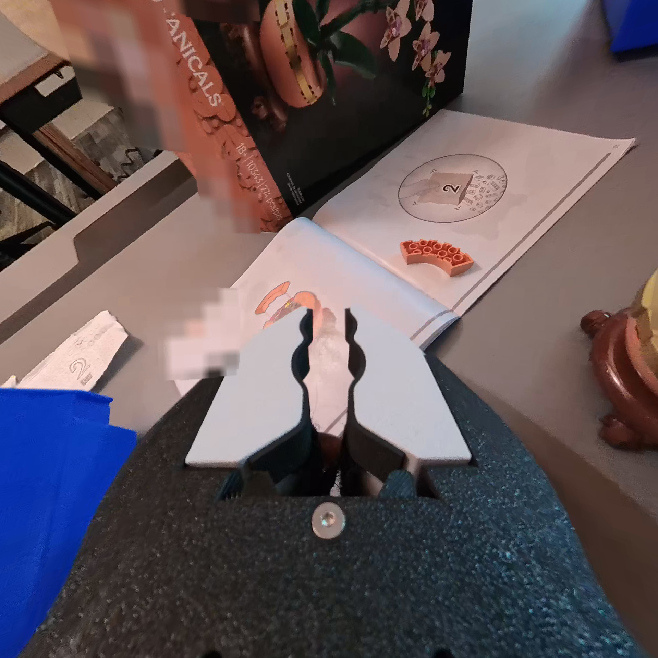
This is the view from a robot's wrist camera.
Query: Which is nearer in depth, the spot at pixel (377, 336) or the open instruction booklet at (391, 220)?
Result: spot at pixel (377, 336)
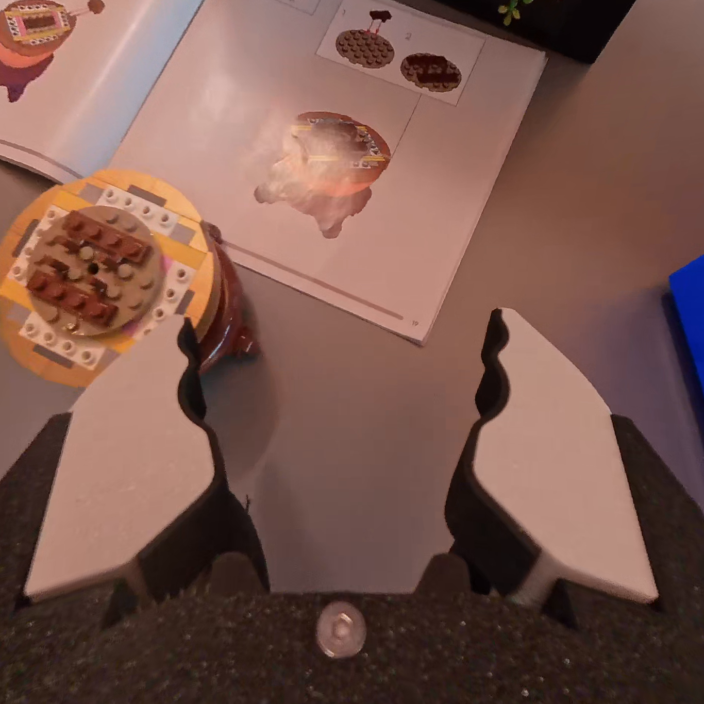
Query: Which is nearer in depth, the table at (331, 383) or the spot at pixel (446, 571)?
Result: spot at pixel (446, 571)
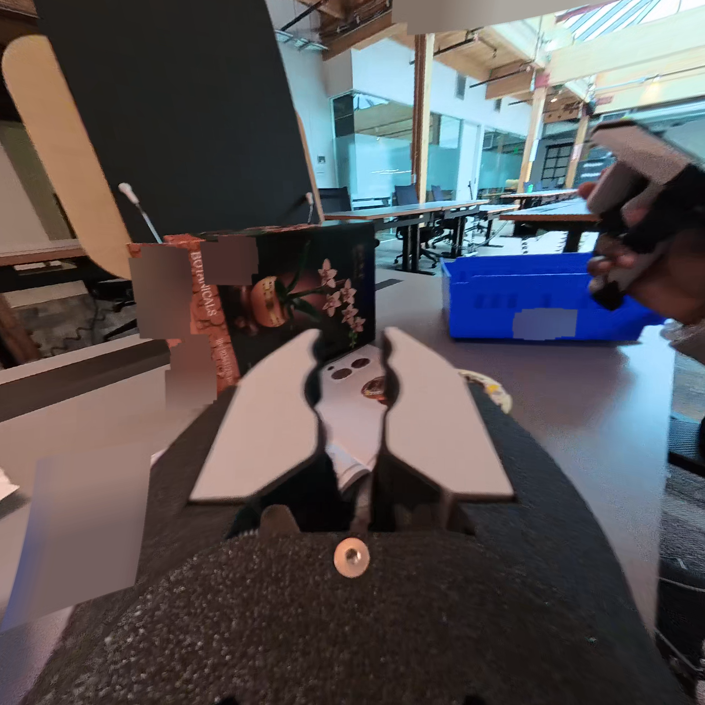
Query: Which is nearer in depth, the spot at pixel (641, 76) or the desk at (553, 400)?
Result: desk at (553, 400)
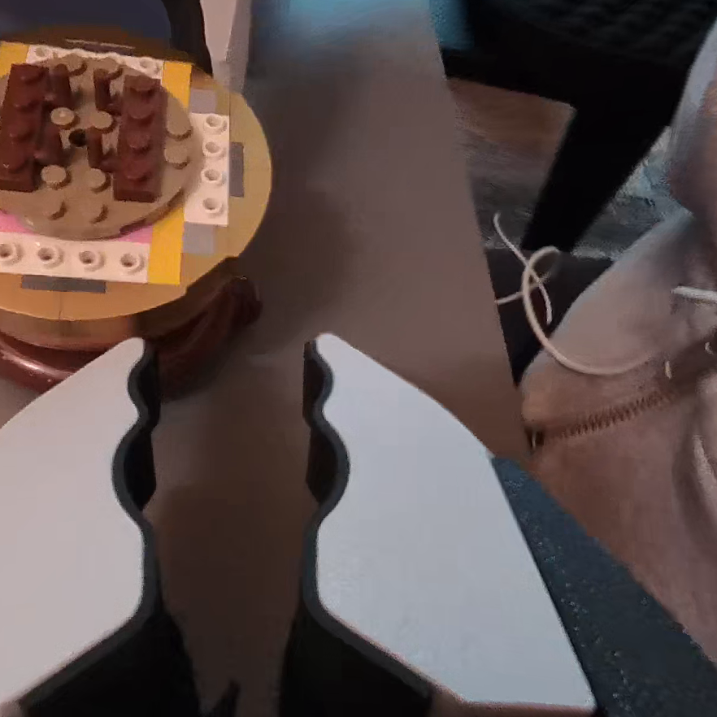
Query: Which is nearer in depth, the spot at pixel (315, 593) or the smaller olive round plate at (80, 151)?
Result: spot at pixel (315, 593)
